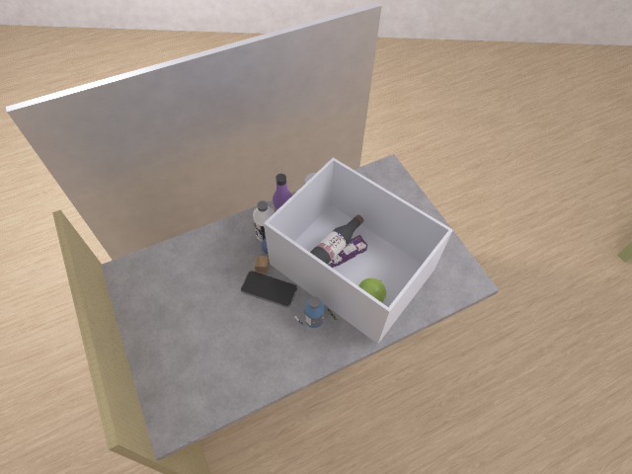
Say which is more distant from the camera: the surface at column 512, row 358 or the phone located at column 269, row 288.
the surface at column 512, row 358

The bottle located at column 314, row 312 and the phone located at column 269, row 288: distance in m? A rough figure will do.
roughly 0.2 metres

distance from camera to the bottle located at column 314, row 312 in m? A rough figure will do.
roughly 1.2 metres

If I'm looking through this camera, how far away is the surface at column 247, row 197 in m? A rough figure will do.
roughly 1.8 metres

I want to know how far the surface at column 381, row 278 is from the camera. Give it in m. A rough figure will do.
roughly 1.4 metres

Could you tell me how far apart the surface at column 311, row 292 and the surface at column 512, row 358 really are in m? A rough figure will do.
roughly 1.3 metres

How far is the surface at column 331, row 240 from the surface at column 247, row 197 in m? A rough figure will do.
roughly 0.6 metres

